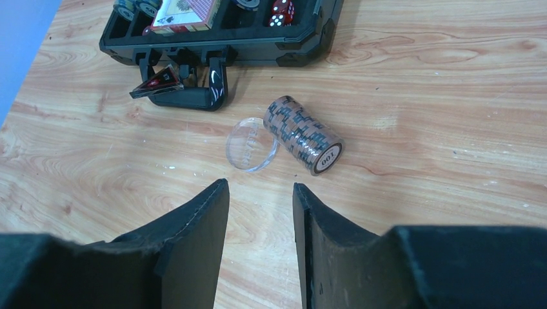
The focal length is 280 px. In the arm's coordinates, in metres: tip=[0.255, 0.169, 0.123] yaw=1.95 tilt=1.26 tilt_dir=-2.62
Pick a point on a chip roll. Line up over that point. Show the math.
Chip roll: at (303, 135)
Where the gripper would land: (317, 212)
Gap right in the picture ≈ 0.003 m
Gap up in the picture ≈ 0.057 m
Picture right, in the arm's axes = (cos(yaw), sin(yaw)) = (cos(1.95), sin(1.95)) = (-0.370, 0.929)
Picture up, in the arm's axes = (-sin(yaw), cos(yaw)) = (-0.929, -0.370)
Move = gap right × picture right + gap up × picture up = 0.003 × (-0.370, 0.929) + 0.057 × (-0.929, -0.370) = (-0.054, -0.018) m
Goal = tip + move = (0.255, 0.169) + (-0.054, -0.018) = (0.201, 0.151) m
Length of the move = √((-0.054)² + (-0.018)²) = 0.057 m
Lined up before the move (within 0.02 m)? 0.057 ≥ 0.02, so no
